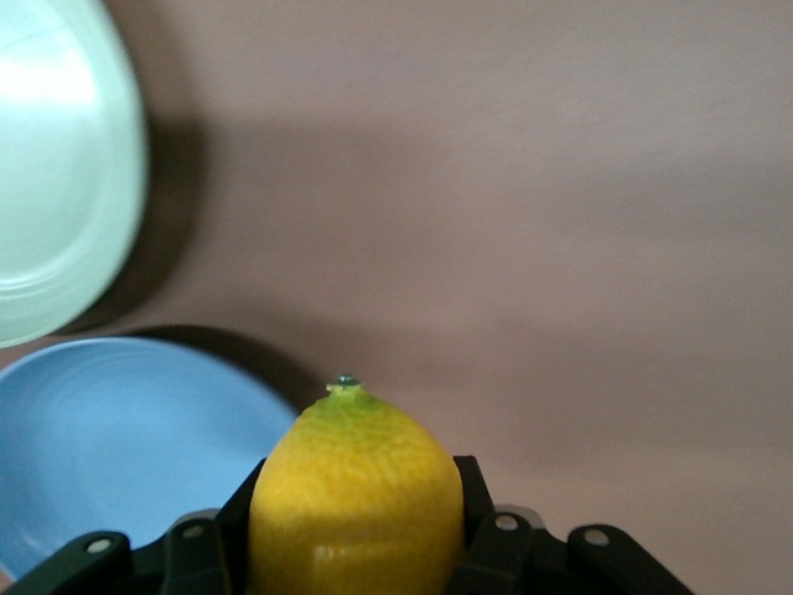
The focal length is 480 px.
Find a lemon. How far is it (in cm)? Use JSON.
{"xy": [356, 502], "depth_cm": 10.8}
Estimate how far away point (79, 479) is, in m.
0.260
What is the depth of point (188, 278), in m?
0.230
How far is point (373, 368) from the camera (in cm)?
24.4
